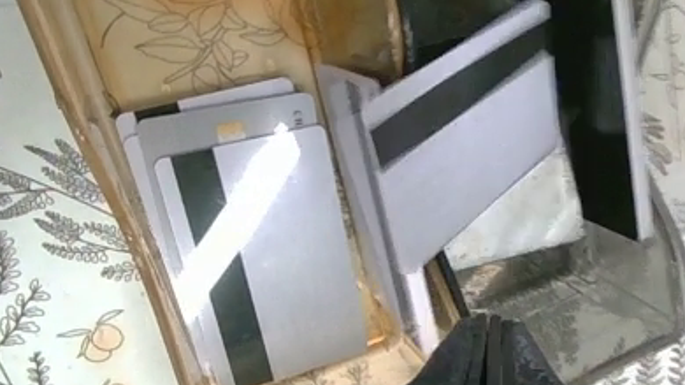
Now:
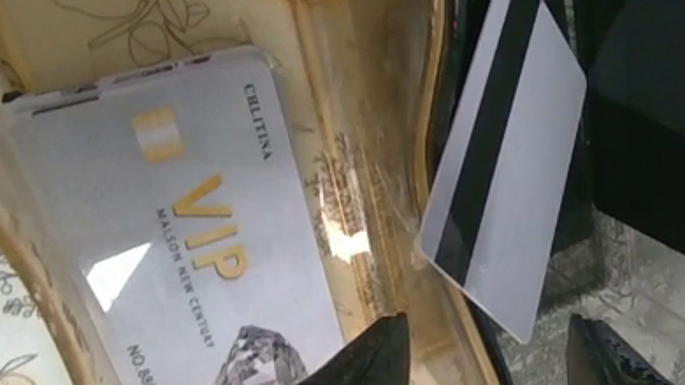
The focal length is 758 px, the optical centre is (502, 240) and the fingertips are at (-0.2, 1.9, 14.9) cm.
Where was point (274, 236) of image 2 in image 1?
[299, 223]
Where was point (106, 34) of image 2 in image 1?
[176, 73]
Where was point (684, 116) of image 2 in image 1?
[614, 129]
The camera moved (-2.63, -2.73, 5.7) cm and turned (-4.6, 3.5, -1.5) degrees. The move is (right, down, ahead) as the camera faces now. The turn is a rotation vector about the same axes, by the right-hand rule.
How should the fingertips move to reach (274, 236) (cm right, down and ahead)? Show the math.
Match in image 1: (299, 223)
Lens distortion: small
With the camera's turn undone = (299, 223) rotated by (4.6, -3.5, 1.5) degrees = (249, 155)
Shift in y = 155 - 236 = -81 px
Pixels from centre = 155 - 240 = -85 px
Depth = (focal length × move down - pixels from centre × move ahead) / shift = (758 × (-2.73) - (-85) × 5.7) / (-81) = (-2069.34 - (-484.5)) / (-81) = -1584.84 / (-81) = 19.6 cm
Right of the camera = (x - centre x) × depth / focal length = (274 - 502) × 19.6 / 758 = -5.9 cm
Down from the camera = (y - centre y) × depth / focal length = (236 - 240) × 19.6 / 758 = -0.1 cm
Offset = (right, down, depth) - fingertips = (-5.9, -0.1, 19.6) - (-0.2, 1.9, 14.9) = (-5.7, -2.0, 4.7) cm
Between the fingers? no
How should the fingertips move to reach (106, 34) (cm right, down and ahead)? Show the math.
Match in image 1: (176, 73)
Lens distortion: small
With the camera's turn undone = (176, 73) rotated by (4.6, -3.5, 1.5) degrees = (117, -8)
Shift in y = -8 - 34 = -42 px
Pixels from centre = -8 - 240 = -248 px
Depth = (focal length × move down - pixels from centre × move ahead) / shift = (758 × (-2.73) - (-248) × 5.7) / (-42) = (-2069.34 - (-1413.6)) / (-42) = -655.74 / (-42) = 15.6 cm
Right of the camera = (x - centre x) × depth / focal length = (106 - 502) × 15.6 / 758 = -8.1 cm
Down from the camera = (y - centre y) × depth / focal length = (34 - 240) × 15.6 / 758 = -4.2 cm
Offset = (right, down, depth) - fingertips = (-8.1, -4.2, 15.6) - (-0.2, 1.9, 14.9) = (-7.9, -6.1, 0.7) cm
Between the fingers? no
